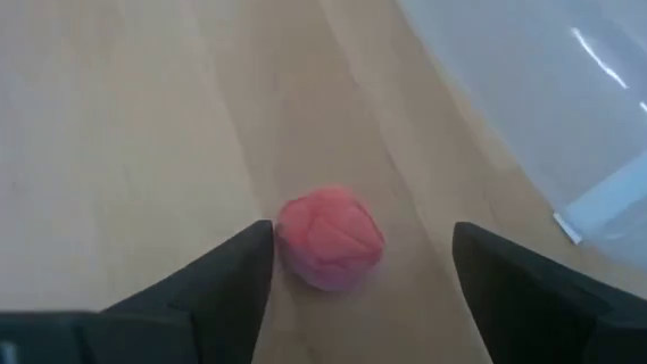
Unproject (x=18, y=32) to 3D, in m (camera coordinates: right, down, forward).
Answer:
(-0.107, -0.052, 0.129)

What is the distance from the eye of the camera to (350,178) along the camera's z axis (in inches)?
4.90

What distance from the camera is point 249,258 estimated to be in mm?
87

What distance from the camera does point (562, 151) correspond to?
139 mm

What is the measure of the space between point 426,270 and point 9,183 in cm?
13.0

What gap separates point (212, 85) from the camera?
0.429ft

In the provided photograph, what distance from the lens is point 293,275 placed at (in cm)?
11.1

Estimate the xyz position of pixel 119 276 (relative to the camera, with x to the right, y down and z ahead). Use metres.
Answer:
(-0.058, 0.027, 0.105)

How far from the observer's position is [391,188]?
0.12 metres

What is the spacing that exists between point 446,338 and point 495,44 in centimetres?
11.8

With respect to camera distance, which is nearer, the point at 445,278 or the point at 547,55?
the point at 445,278

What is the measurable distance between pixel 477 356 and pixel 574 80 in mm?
119

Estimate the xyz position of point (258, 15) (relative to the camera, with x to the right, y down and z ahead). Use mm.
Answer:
(-25, -65, 144)

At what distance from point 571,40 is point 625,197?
0.07 metres

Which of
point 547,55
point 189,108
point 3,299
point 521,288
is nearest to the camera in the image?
point 521,288

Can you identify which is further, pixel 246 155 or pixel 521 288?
pixel 246 155

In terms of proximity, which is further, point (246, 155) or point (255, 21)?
point (255, 21)

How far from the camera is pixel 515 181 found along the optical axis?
131 mm

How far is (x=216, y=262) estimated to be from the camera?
0.08 meters

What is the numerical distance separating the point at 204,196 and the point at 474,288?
0.270 ft

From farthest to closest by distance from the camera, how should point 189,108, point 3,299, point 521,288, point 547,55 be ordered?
point 547,55, point 189,108, point 3,299, point 521,288

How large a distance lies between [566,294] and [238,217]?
0.283 feet

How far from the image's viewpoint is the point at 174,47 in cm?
13.5
